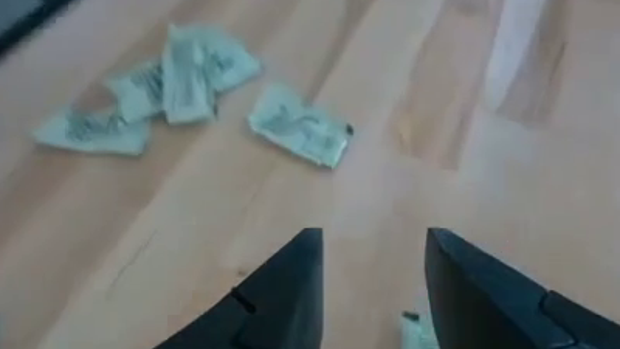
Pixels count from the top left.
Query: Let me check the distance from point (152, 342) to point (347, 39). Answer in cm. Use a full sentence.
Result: The real-world distance between point (152, 342) and point (347, 39) is approximately 21.0 centimetres.
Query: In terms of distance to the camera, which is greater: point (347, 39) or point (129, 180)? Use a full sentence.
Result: Of the pair point (347, 39) and point (129, 180), the one farther out is point (347, 39).
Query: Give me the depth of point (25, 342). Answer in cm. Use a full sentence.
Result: Relative to the camera, point (25, 342) sits at a depth of 20.2 centimetres.
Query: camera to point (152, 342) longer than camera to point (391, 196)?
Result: no
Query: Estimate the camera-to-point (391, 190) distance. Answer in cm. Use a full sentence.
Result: From where the picture was taken, point (391, 190) is about 24.6 centimetres away.
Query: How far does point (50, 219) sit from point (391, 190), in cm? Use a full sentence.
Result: The actual distance between point (391, 190) and point (50, 219) is close to 15.9 centimetres.
